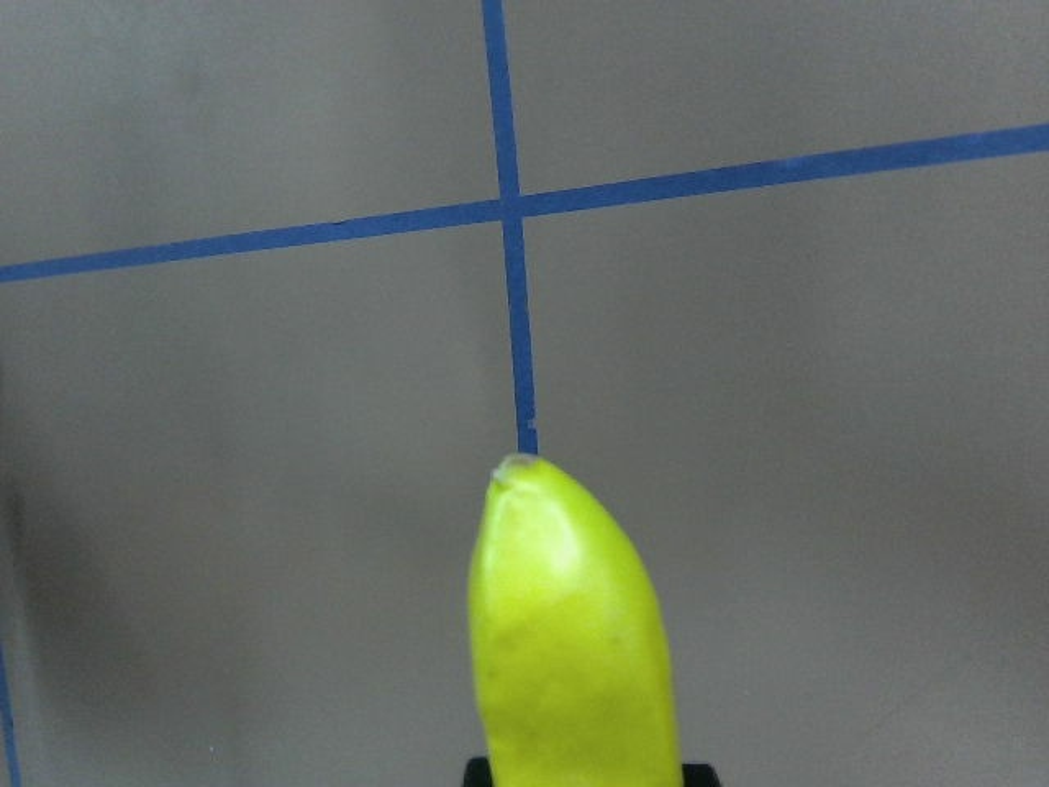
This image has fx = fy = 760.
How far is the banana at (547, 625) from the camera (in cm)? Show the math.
Actual size ≈ 3.1 cm
Opposite edges: (470, 634), (659, 613)
Apparent size = sqrt((659 - 470)^2 + (634 - 613)^2) = 190 px
Depth = focal length * actual size / apparent size = 760 * 3.1 / 190 = 12.4 cm
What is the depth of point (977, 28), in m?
0.288
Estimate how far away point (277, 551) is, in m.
0.428
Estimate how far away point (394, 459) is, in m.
0.395
